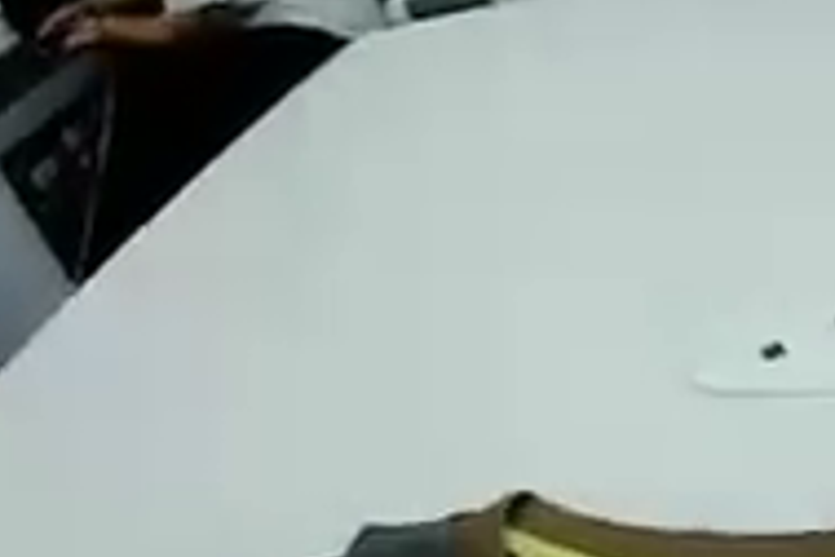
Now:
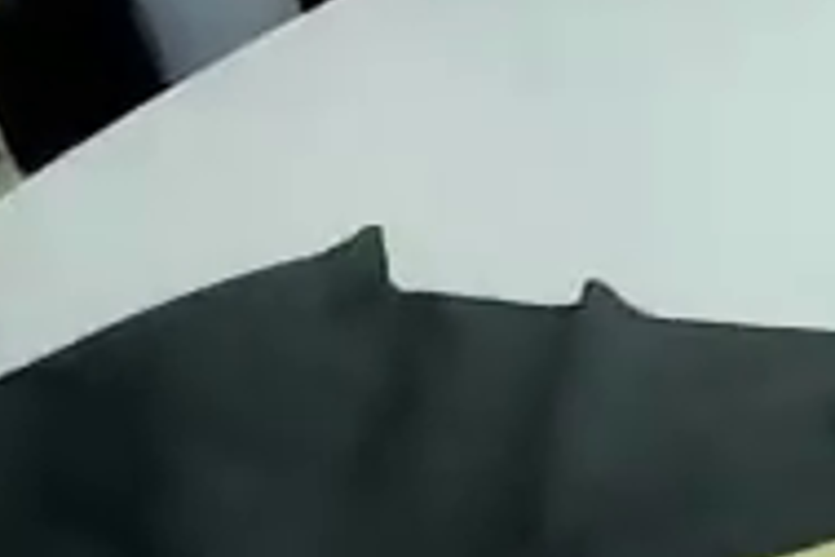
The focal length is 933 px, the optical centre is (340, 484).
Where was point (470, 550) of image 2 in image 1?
out of view
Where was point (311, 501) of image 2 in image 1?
out of view
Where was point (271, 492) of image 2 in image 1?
out of view
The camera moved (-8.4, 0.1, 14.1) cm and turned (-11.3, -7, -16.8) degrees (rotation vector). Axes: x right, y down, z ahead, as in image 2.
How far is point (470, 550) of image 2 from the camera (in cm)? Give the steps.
Match in image 1: out of view, so can't triangulate
Depth by eye ≈ 17.1 cm
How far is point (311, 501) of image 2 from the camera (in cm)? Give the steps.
Match in image 1: out of view, so can't triangulate
Depth by eye ≈ 18.8 cm
